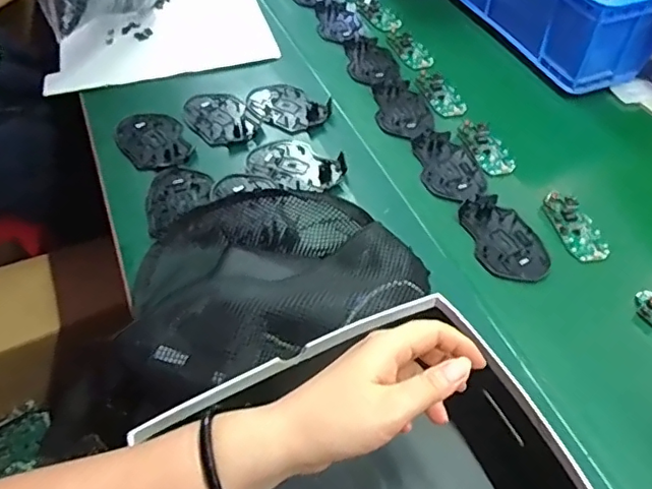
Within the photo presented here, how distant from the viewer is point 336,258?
522mm

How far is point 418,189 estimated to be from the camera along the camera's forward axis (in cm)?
63.3

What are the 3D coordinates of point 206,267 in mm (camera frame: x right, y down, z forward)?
(-112, 22, 556)

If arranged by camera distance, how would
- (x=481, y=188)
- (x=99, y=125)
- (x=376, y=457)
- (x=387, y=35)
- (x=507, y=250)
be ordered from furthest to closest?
(x=387, y=35)
(x=99, y=125)
(x=481, y=188)
(x=507, y=250)
(x=376, y=457)

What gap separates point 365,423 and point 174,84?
0.595 meters

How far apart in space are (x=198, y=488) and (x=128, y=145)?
1.571ft

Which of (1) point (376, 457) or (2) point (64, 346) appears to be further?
(2) point (64, 346)

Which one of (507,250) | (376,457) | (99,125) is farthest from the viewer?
(99,125)

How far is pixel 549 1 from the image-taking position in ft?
2.397

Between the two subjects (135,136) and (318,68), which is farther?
(318,68)

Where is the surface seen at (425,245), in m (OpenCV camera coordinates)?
(0.105, 0.001, 0.581)

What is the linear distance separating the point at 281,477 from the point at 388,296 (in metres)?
0.193

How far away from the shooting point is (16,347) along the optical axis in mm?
873

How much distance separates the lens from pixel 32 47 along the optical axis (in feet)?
3.251

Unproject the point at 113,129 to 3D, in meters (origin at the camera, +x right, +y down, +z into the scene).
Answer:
(-0.254, -0.140, 0.706)

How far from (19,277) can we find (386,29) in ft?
2.238

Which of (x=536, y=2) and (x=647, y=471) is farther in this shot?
(x=536, y=2)

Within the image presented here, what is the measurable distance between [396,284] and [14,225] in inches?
31.16

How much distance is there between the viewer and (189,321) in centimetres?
47.6

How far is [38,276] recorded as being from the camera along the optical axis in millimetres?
912

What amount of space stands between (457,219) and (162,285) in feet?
1.014

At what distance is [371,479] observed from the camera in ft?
1.432

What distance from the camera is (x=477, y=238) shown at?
58.8cm
